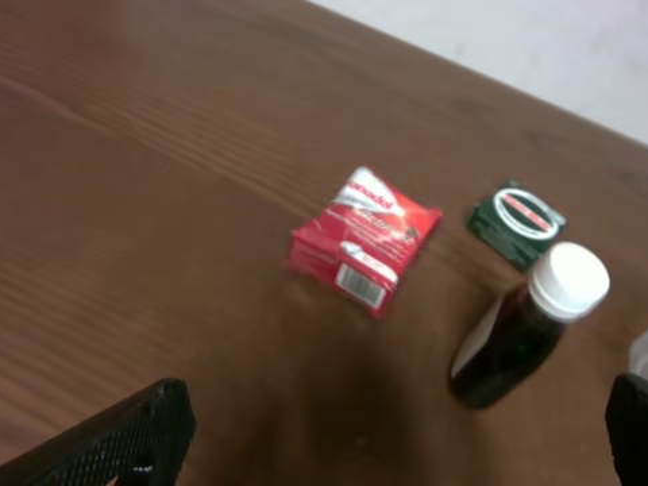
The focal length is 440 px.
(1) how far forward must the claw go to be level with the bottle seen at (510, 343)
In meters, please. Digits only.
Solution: 0.100
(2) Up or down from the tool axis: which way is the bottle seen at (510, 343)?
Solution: down
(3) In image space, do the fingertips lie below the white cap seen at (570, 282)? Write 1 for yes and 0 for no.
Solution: 1
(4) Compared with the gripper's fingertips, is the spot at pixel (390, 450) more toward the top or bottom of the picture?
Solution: bottom
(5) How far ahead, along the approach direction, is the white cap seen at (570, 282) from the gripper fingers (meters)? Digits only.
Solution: 0.091
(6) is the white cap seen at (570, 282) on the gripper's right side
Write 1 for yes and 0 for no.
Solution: 1
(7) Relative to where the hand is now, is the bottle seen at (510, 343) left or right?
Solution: right
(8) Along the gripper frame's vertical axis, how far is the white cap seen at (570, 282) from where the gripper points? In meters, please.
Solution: down by 0.026
